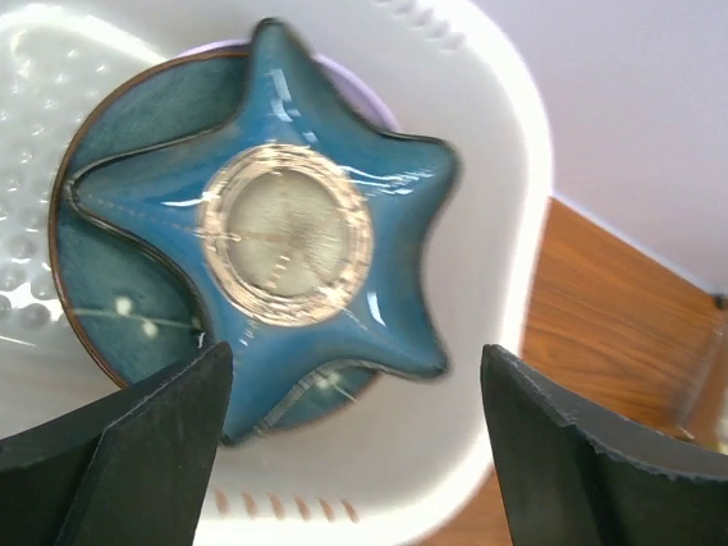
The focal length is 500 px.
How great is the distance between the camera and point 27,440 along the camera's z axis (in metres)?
0.079

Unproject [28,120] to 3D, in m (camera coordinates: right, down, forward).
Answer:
(-0.198, -0.090, 0.299)

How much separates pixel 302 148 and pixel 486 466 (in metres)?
0.201

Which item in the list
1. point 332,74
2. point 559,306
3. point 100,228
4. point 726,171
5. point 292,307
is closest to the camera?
point 100,228

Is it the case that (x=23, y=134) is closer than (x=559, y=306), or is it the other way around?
(x=23, y=134)

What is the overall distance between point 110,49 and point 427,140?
8.35 inches

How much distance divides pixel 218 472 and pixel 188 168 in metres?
0.145

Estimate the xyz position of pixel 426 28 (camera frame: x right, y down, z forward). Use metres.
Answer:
(0.036, -0.138, 0.279)

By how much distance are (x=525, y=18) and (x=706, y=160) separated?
0.218 m

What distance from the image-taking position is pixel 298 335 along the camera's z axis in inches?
11.09

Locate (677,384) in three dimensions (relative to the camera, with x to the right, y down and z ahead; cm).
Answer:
(39.5, 14.0, 60.8)

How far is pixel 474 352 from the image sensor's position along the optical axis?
0.290 meters

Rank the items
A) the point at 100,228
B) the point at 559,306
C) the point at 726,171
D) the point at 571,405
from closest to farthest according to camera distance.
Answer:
the point at 571,405
the point at 100,228
the point at 726,171
the point at 559,306

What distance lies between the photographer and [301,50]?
269mm

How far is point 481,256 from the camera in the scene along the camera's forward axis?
31.1cm

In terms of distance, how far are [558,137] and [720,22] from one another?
0.501 ft

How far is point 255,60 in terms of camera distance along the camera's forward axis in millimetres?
259

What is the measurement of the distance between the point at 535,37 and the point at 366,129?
140mm

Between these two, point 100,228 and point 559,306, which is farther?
point 559,306

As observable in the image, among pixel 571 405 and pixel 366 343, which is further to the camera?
pixel 366 343

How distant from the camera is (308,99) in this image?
278mm

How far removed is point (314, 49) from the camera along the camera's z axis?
0.312m

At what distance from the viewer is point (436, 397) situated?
0.966 feet
